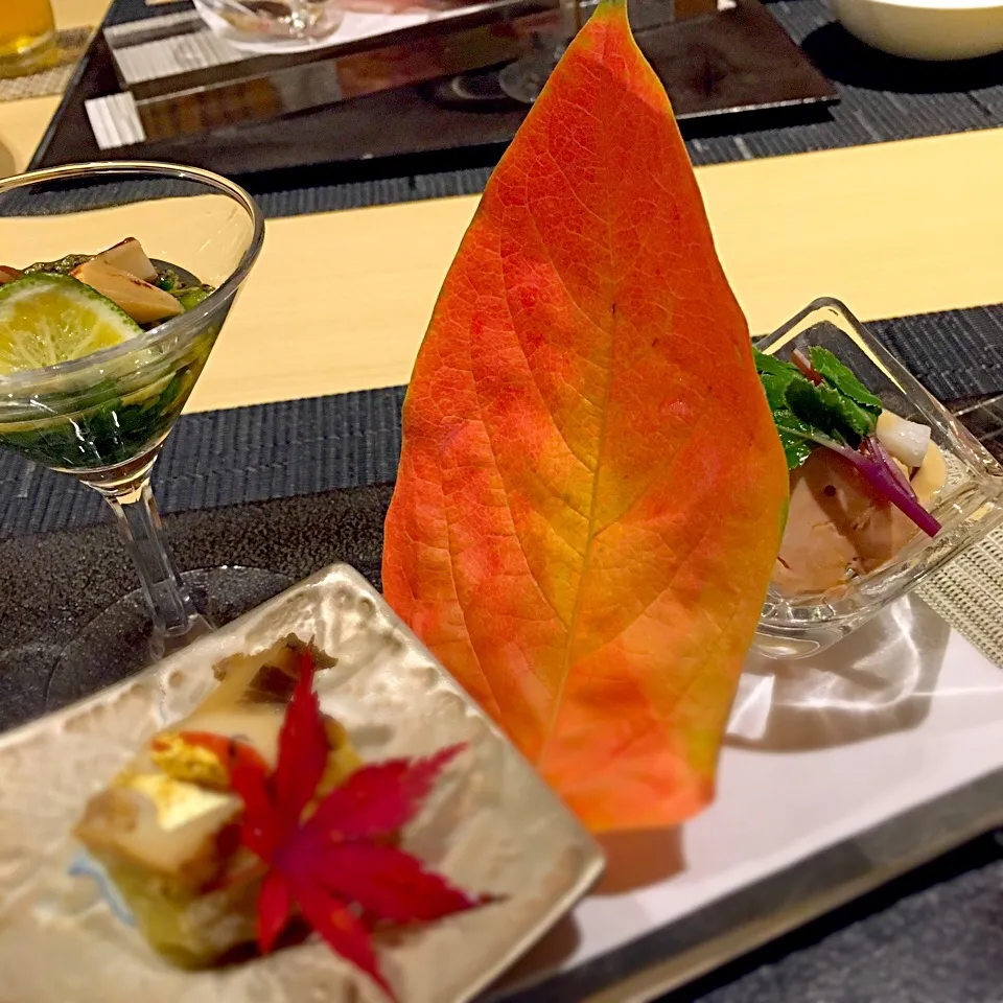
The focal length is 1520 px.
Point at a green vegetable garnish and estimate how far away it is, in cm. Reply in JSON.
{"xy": [834, 423], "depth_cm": 28.7}
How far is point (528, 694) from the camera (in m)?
0.245
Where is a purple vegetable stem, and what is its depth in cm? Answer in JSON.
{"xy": [887, 481], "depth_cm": 28.1}
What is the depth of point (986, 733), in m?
0.248
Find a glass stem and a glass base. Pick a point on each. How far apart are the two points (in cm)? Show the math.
Glass stem: at (157, 570), depth ≈ 32.0 cm
Glass base: at (135, 630), depth ≈ 32.5 cm
Difference across the image ≈ 1.4 cm
Depth difference = 32.5 - 32.0 = 0.5 cm
Total distance = sqrt(difference across the image^2 + depth difference^2) = sqrt(1.4^2 + 0.5^2) = 1.5 cm
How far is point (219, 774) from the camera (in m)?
0.220
